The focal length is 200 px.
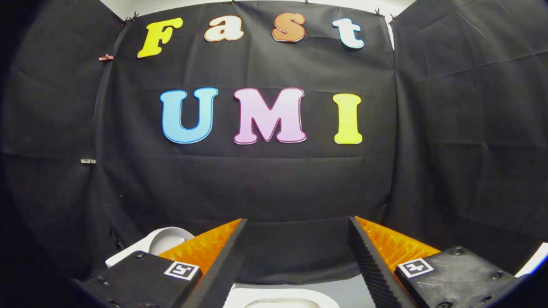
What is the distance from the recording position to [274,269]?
3.606 ft

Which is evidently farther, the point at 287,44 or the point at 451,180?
the point at 287,44

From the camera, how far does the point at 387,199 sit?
1.058 metres

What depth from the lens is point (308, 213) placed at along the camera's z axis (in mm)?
1046

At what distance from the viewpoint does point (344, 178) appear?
1024mm

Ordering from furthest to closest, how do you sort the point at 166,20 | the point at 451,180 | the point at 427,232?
the point at 166,20
the point at 427,232
the point at 451,180

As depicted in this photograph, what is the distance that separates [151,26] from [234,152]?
3.691ft

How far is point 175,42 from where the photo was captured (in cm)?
90.7

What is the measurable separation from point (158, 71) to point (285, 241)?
1.325m

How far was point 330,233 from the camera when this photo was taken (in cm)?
107.6

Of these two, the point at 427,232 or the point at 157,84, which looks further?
the point at 157,84

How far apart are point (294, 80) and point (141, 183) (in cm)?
109.6

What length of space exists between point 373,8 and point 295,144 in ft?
4.203

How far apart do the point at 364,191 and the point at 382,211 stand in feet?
0.783

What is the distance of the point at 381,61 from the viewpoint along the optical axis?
0.946 meters

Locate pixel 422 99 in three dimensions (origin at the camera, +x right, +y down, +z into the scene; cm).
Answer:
(72.3, -28.9, 75.5)

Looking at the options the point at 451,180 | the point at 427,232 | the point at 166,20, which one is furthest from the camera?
the point at 166,20

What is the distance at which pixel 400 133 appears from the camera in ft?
3.188

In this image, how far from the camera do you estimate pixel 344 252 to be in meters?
1.117

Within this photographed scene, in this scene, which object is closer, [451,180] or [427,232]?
[451,180]

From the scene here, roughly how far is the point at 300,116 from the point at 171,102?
0.695 m

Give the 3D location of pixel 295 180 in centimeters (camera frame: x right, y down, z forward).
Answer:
(10.7, 15.8, 101.7)

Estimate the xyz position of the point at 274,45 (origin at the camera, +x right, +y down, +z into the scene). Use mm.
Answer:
(-20, -684, 963)
